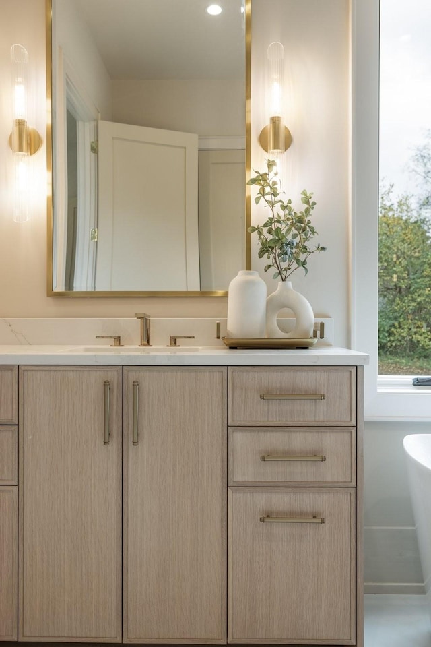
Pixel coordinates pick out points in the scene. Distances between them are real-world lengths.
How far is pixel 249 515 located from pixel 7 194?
152 cm

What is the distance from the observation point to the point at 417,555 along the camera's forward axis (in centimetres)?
194

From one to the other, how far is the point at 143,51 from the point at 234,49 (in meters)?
0.36

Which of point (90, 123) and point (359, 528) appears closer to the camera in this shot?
point (359, 528)

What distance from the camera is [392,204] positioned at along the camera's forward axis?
80.8 inches

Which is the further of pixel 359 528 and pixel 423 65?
pixel 423 65

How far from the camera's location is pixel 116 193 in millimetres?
1973

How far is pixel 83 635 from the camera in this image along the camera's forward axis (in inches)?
57.9

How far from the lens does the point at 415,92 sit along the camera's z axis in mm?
2045

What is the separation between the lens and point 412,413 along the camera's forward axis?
6.47 ft

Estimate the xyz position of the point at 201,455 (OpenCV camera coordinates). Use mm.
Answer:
(-42, 387, 1456)

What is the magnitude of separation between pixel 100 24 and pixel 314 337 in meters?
1.49

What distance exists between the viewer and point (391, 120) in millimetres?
2049

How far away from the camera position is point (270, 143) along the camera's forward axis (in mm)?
1934

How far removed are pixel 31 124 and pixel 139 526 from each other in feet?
5.16

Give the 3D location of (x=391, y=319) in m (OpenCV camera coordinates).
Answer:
(0.73, -0.02, 2.05)

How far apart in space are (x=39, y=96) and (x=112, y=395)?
1.31 meters

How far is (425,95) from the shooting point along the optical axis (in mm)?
2049

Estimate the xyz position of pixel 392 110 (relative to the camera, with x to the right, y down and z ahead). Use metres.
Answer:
(0.73, -0.88, 2.05)

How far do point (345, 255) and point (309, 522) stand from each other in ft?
3.43
